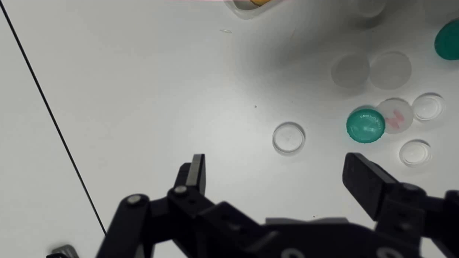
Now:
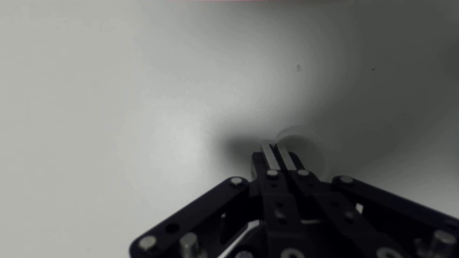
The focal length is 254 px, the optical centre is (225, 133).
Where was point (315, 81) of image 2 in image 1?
[265, 112]
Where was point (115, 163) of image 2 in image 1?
[176, 166]
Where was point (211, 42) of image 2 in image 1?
[212, 102]
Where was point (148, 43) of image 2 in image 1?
[183, 107]
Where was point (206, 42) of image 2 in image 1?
[210, 102]
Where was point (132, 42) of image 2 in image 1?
[176, 108]
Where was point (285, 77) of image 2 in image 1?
[251, 112]
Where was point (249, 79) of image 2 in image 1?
[233, 116]
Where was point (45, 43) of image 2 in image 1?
[136, 114]
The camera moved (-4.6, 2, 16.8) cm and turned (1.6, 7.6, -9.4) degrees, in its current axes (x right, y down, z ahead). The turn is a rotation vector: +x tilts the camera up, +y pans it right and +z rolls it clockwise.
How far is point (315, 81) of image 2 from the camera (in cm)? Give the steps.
Same point in image 1: (265, 112)
Lens distortion: small
With the camera's turn undone = (265, 112) rotated by (-1.6, -7.6, 9.4) degrees = (233, 123)
Shift in x = 233 − 315 = -82 px
Pixels from centre = 233 − 225 = 8 px
Depth = (focal length × move right − pixels from centre × move ahead) ÷ shift = (254 × (-4.6) − 8 × 16.8) ÷ (-82) = (-1168.4 − 134.4) ÷ (-82) = -1302.8 ÷ (-82) = 15.9 cm
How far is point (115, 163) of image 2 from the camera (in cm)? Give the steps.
Same point in image 1: (176, 166)
Lens distortion: small
With the camera's turn undone = (176, 166) rotated by (-1.6, -7.6, 9.4) degrees = (134, 163)
Shift in x = 134 − 115 = 19 px
Pixels from centre = 134 − 225 = -91 px
Depth = (focal length × move right − pixels from centre × move ahead) ÷ shift = (254 × (-4.6) − (-91) × 16.8) ÷ 19 = (-1168.4 − (-1528.8)) ÷ 19 = 360.4 ÷ 19 = 19.0 cm
